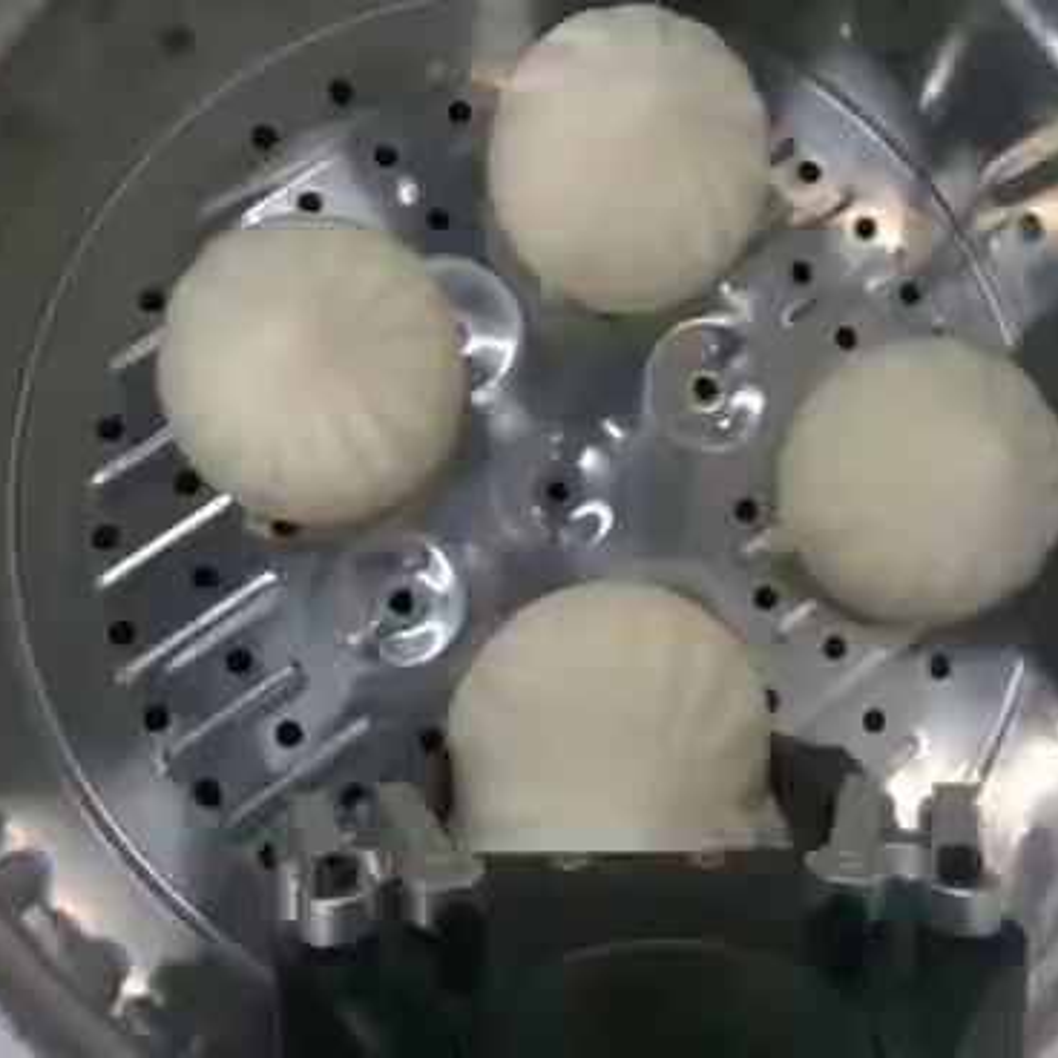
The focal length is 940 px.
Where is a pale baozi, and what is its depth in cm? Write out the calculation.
Position in the image: (311, 372)
Endpoints: (159, 375), (464, 375)
Apparent size = 464 - 159 = 305 px
Actual size ≈ 7.0 cm
Depth = focal length * actual size / apparent size = 940 * 7.0 / 305 = 21.6 cm
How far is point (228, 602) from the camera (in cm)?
24.1
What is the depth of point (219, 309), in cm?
20.7
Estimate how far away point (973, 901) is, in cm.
12.3
